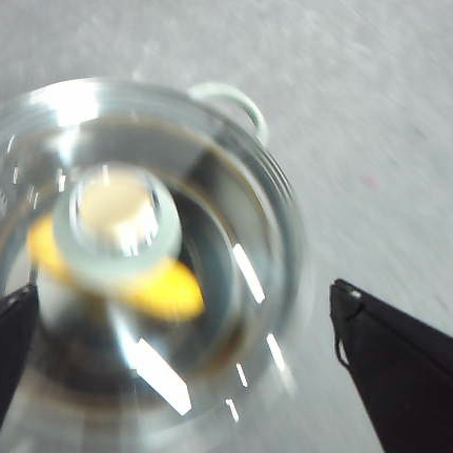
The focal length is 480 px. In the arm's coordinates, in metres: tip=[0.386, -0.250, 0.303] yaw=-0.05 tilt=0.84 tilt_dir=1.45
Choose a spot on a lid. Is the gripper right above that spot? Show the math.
Lid: at (103, 264)
Going straight down, the gripper lands at: (159, 397)
Offset right in the image ≈ -0.037 m
Offset up in the image ≈ 0.052 m
Image right, in the arm's axes = (cos(yaw), sin(yaw)) = (cos(-0.05), sin(-0.05)) = (0.999, -0.050)
Image up, in the arm's axes = (-sin(yaw), cos(yaw)) = (0.050, 0.999)
Move = offset right × image right + offset up × image up = -0.037 × (0.999, -0.050) + 0.052 × (0.050, 0.999) = (-0.034, 0.054) m
Goal = tip + move = (0.386, -0.250) + (-0.034, 0.054) = (0.352, -0.196) m
Distance to move = √((-0.034)² + 0.054²) = 0.064 m
Lined up (within 0.02 m)? 0.064 ≥ 0.02, so no
